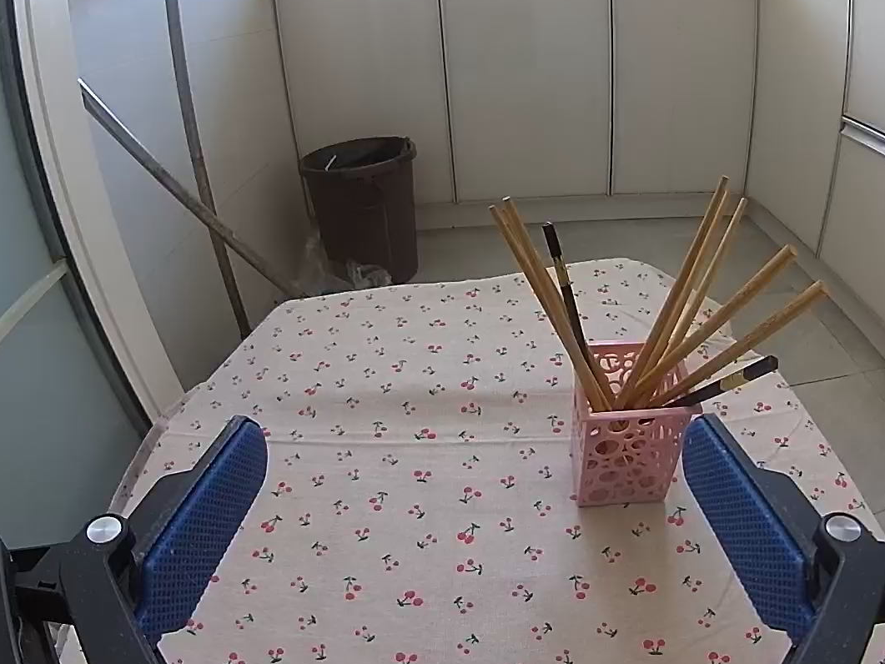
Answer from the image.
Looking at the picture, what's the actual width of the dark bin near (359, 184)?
8.5 inches.

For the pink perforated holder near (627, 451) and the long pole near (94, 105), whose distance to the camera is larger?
The long pole.

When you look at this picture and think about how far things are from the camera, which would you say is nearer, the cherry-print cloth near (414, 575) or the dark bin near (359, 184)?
The cherry-print cloth.

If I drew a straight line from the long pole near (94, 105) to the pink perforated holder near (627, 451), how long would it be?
24.3 inches.

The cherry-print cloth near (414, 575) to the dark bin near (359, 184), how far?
31.9 inches.

